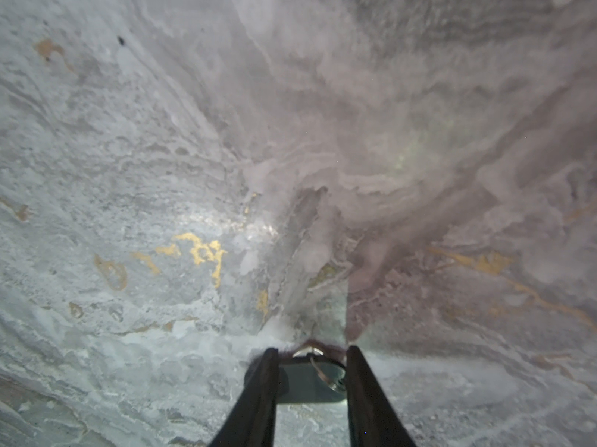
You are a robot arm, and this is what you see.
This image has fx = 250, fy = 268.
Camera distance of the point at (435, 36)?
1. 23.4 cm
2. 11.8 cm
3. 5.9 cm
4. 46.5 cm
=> 3
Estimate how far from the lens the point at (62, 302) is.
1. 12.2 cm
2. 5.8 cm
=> 1
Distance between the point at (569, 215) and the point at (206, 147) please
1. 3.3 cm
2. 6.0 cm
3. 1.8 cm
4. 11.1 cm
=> 4
